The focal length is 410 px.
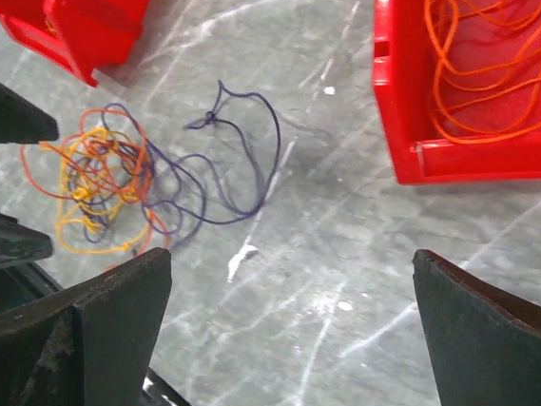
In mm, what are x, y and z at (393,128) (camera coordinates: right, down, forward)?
(59, -36, 194)

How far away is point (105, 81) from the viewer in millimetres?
380

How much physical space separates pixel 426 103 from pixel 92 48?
0.855 ft

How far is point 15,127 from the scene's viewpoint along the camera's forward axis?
204mm

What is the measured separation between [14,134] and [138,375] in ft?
0.470

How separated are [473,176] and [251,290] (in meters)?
0.169

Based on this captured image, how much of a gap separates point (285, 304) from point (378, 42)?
179mm

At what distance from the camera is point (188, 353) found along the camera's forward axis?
0.322 meters

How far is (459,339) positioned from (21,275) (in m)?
0.432

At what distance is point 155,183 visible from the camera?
34.6 cm

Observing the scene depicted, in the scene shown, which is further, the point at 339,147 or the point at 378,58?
the point at 339,147

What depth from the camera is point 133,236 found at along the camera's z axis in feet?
1.164

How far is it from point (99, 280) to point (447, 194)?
0.642 feet

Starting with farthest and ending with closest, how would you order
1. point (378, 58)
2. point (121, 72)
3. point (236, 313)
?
point (121, 72) > point (236, 313) > point (378, 58)

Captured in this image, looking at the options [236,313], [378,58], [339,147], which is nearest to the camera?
[378,58]

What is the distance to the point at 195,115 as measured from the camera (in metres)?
0.329

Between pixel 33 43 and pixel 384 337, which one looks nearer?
pixel 384 337

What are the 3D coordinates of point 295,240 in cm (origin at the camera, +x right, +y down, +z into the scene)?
(1.7, 2.5, 28.3)

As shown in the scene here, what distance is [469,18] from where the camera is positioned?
23.1 centimetres

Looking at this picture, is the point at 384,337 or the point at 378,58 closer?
the point at 378,58

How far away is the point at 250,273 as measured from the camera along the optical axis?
0.299 meters

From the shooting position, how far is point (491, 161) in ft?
0.626

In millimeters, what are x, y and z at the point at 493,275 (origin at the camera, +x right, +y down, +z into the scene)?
(126, 41, 222)
